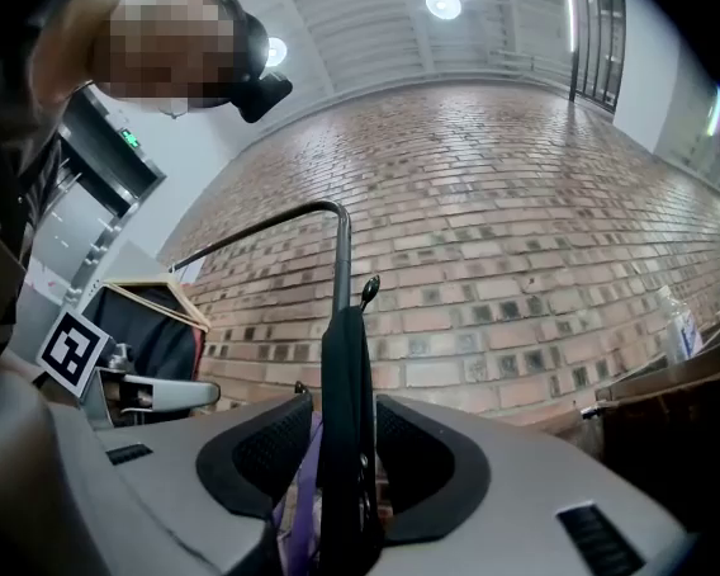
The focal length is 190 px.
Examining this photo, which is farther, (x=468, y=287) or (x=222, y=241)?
(x=222, y=241)

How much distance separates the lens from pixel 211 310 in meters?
0.676

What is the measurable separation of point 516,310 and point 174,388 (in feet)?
2.005

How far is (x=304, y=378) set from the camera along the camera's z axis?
434mm

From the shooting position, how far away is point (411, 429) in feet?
0.235

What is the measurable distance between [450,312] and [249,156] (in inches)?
123.57

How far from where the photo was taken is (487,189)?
60.5cm

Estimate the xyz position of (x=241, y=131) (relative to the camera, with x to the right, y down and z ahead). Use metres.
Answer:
(-2.309, -3.239, 2.870)

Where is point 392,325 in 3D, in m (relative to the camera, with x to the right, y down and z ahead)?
(0.078, 0.089, 0.451)

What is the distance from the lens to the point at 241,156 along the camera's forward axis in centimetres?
245.6

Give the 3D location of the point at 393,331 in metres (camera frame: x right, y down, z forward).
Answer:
(0.080, 0.102, 0.442)

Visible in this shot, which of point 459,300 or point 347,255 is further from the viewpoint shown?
point 459,300

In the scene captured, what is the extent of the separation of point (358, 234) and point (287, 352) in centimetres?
43.9

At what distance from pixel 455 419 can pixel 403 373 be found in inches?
13.57

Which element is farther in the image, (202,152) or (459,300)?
(202,152)

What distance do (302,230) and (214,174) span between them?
317.0cm

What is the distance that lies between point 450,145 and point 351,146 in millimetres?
623

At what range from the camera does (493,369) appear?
0.340m

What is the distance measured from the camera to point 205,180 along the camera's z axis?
2.255m

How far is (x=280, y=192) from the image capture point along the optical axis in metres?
1.040

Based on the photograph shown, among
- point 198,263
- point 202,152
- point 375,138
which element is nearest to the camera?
point 198,263

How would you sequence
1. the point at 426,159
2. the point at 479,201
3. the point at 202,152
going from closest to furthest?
1. the point at 479,201
2. the point at 426,159
3. the point at 202,152

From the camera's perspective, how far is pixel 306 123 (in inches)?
86.21
